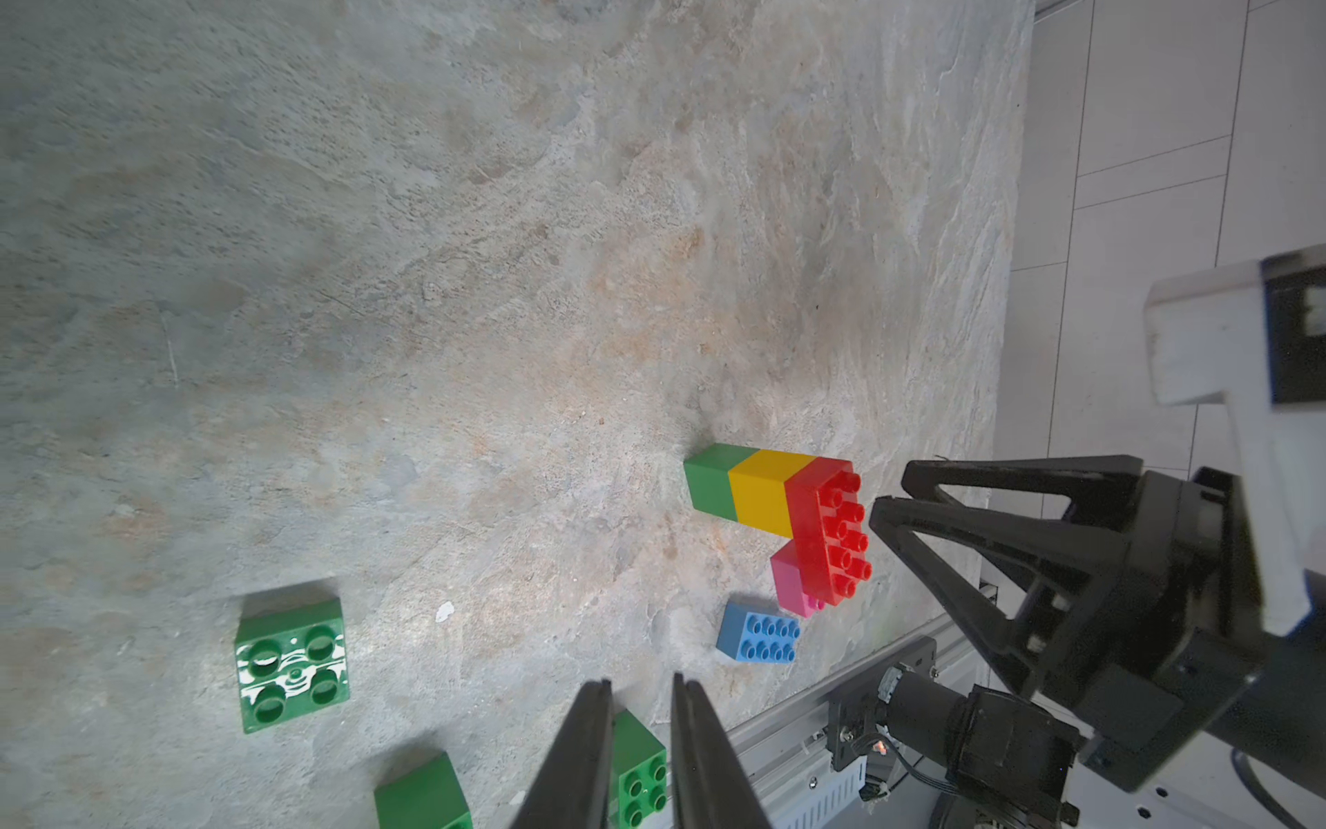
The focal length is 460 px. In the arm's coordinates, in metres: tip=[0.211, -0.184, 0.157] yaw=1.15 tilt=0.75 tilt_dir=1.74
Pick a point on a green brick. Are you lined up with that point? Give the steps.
Green brick: pixel (292, 669)
Spot straight below the gripper: (448, 534)
Offset right in the picture ≈ -0.059 m
Offset up in the picture ≈ -0.033 m
Picture right, in the arm's axes = (cos(yaw), sin(yaw)) = (cos(1.15), sin(1.15)) = (0.408, 0.913)
Picture up, in the arm's axes = (-sin(yaw), cos(yaw)) = (-0.913, 0.408)
Move = offset right × picture right + offset up × picture up = -0.059 × (0.408, 0.913) + (-0.033) × (-0.913, 0.408) = (0.006, -0.067) m
New position = tip + move = (0.211, -0.184) + (0.006, -0.067) = (0.217, -0.251) m
Distance to move = √(0.006² + (-0.067)²) = 0.067 m
Lined up (within 0.02 m)? 0.067 ≥ 0.02, so no
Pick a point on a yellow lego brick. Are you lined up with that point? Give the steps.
Yellow lego brick: pixel (757, 479)
Spot straight below the gripper: (448, 534)
Offset right in the picture ≈ 0.144 m
Offset up in the picture ≈ 0.015 m
Picture right, in the arm's axes = (cos(yaw), sin(yaw)) = (cos(1.15), sin(1.15)) = (0.408, 0.913)
Picture up, in the arm's axes = (-sin(yaw), cos(yaw)) = (-0.913, 0.408)
Move = offset right × picture right + offset up × picture up = 0.144 × (0.408, 0.913) + 0.015 × (-0.913, 0.408) = (0.045, 0.138) m
New position = tip + move = (0.211, -0.184) + (0.045, 0.138) = (0.256, -0.046) m
Distance to move = √(0.045² + 0.138²) = 0.145 m
Lined up (within 0.02 m)? 0.145 ≥ 0.02, so no
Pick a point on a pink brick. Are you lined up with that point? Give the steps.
Pink brick: pixel (780, 562)
Spot straight below the gripper: (448, 534)
Offset right in the picture ≈ 0.167 m
Offset up in the picture ≈ -0.033 m
Picture right, in the arm's axes = (cos(yaw), sin(yaw)) = (cos(1.15), sin(1.15)) = (0.408, 0.913)
Picture up, in the arm's axes = (-sin(yaw), cos(yaw)) = (-0.913, 0.408)
Move = offset right × picture right + offset up × picture up = 0.167 × (0.408, 0.913) + (-0.033) × (-0.913, 0.408) = (0.098, 0.139) m
New position = tip + move = (0.211, -0.184) + (0.098, 0.139) = (0.309, -0.045) m
Distance to move = √(0.098² + 0.139²) = 0.170 m
Lined up (within 0.02 m)? 0.170 ≥ 0.02, so no
